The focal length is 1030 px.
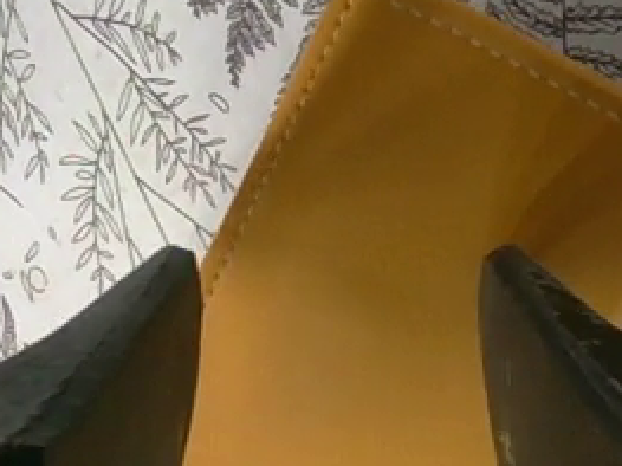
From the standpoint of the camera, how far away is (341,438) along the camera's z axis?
163 millimetres

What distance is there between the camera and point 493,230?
0.14m

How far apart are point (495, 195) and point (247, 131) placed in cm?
6.5

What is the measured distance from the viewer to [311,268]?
0.15 m

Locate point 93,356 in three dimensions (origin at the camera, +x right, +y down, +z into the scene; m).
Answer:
(-0.021, 0.012, 0.101)

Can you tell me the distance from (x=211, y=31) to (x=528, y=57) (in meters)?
0.07

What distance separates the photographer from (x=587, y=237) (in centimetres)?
13.9

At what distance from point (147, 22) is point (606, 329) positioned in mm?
120

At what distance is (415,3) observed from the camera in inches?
5.24

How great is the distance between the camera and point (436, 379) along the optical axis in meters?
0.15

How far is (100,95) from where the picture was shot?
0.685 ft

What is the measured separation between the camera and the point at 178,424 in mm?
131

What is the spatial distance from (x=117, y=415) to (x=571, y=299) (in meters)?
0.05

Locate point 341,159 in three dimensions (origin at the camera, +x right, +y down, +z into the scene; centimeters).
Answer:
(0.4, -1.0, 14.3)

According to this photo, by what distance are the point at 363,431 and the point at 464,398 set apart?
0.056ft

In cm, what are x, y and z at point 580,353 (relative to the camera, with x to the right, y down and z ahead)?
(2.6, 1.1, 9.9)

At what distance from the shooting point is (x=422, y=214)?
0.14 metres
